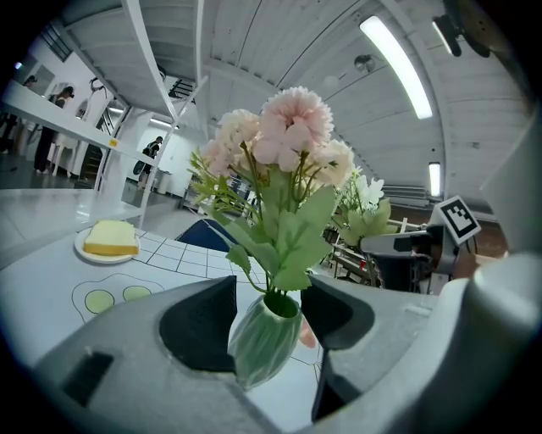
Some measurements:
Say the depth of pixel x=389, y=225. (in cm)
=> 16.3 cm
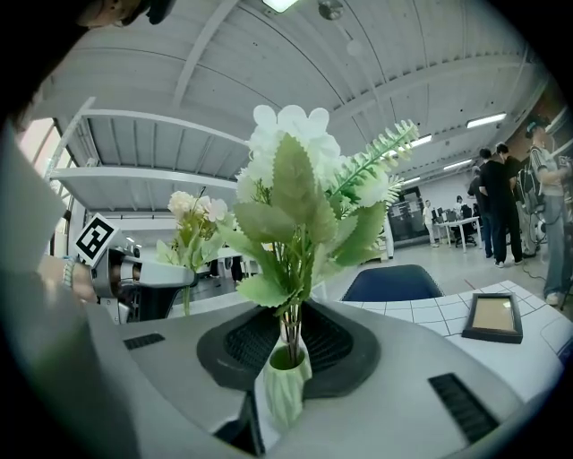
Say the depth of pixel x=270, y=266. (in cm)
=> 9.0 cm
